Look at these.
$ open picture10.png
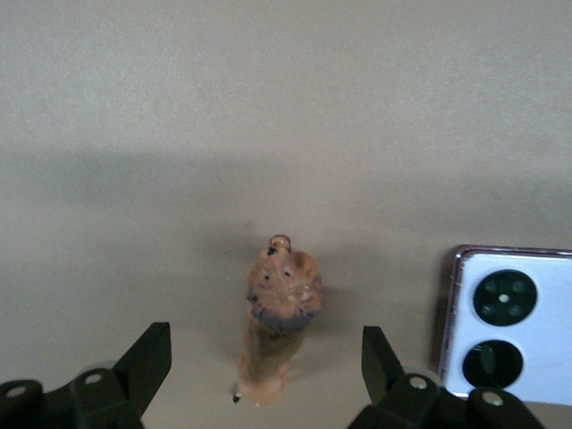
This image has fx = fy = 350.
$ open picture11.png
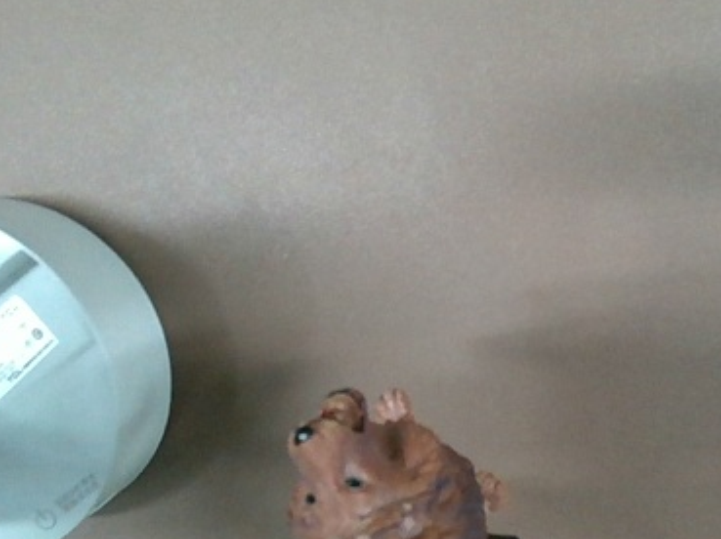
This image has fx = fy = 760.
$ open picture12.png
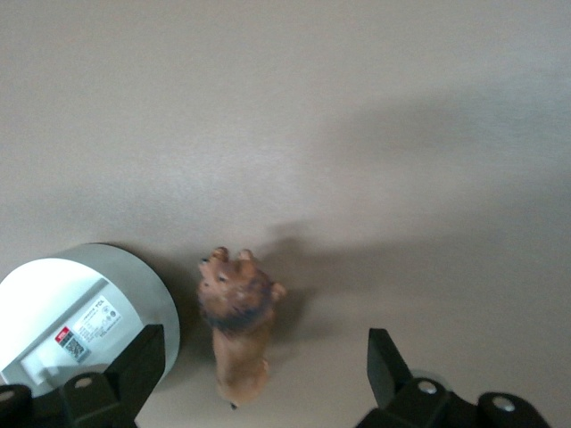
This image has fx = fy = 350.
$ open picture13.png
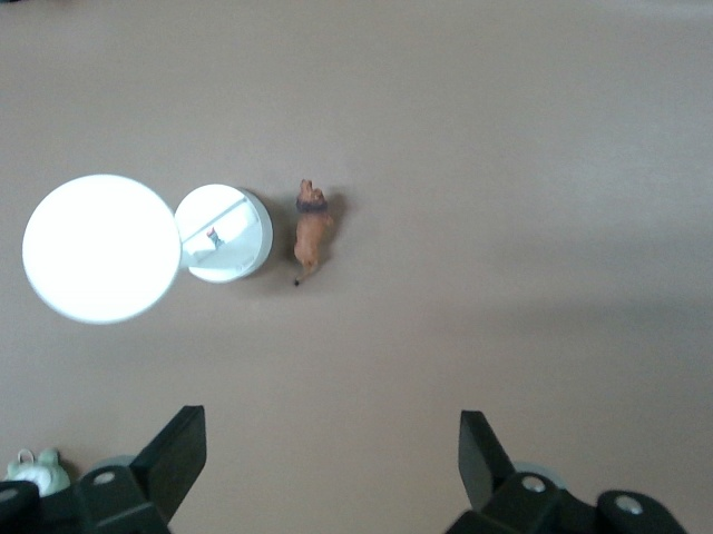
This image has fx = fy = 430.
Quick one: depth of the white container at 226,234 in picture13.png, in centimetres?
Roughly 53.2 centimeters from the viewpoint.
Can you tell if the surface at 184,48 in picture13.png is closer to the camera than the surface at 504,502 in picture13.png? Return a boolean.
false
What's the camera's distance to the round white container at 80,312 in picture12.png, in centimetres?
22.0 centimeters from the camera.
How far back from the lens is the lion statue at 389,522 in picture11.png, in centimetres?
It's about 11.6 centimeters away.
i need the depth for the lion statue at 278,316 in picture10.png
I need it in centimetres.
12.9 centimeters from the camera.
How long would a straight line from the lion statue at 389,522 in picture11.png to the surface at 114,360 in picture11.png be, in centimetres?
14.6 centimeters or so.
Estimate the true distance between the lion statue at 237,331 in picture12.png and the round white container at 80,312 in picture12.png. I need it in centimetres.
I'd say 12.7 centimeters.
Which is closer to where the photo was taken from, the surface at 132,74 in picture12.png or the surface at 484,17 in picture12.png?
The surface at 484,17 in picture12.png is closer to the camera.
